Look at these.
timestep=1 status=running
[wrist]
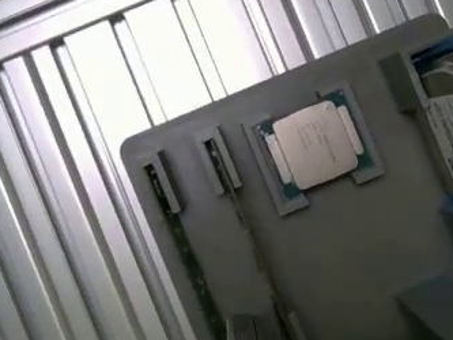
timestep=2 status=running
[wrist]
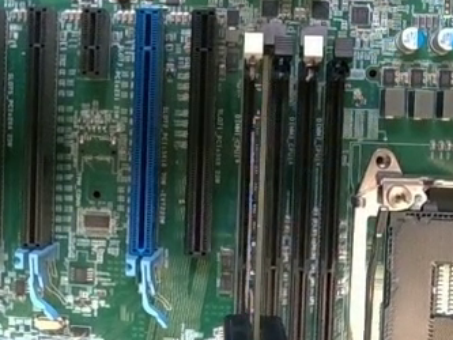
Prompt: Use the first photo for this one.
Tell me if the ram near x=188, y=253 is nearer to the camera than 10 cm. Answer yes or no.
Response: no

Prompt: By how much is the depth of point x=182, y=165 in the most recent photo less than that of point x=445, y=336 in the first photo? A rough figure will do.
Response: 4 cm

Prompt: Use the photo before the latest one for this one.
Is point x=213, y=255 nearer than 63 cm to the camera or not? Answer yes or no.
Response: yes

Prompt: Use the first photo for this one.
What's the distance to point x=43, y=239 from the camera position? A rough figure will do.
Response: about 33 cm

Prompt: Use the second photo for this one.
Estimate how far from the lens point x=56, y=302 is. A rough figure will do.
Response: about 21 cm

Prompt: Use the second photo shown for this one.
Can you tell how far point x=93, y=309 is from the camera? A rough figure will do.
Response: about 21 cm

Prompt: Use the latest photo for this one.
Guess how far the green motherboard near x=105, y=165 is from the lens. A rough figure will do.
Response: about 21 cm

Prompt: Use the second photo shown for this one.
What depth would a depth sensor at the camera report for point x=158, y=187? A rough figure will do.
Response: about 20 cm

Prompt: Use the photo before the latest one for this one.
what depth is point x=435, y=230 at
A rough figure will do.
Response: about 32 cm

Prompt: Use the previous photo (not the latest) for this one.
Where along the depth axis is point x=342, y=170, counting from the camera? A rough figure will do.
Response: about 30 cm

